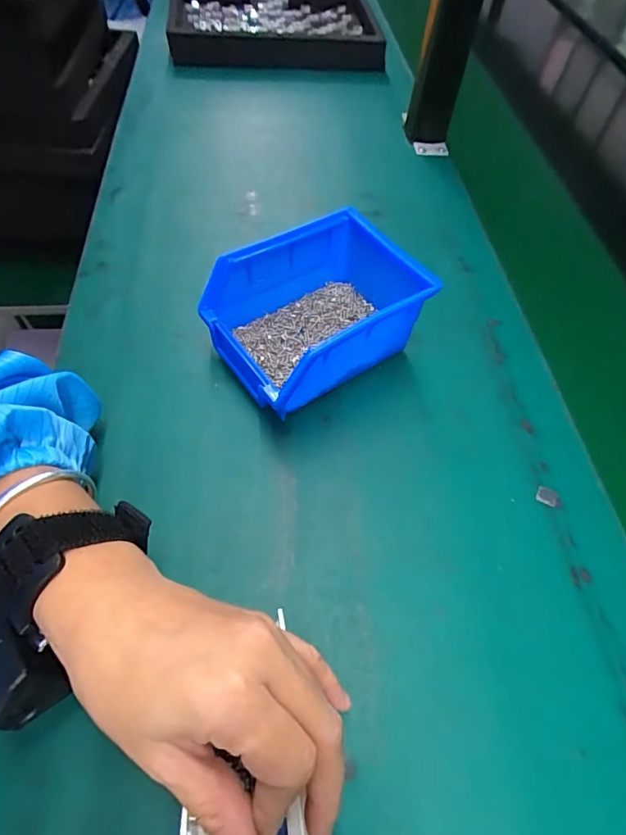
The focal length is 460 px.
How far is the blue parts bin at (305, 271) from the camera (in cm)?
34.9
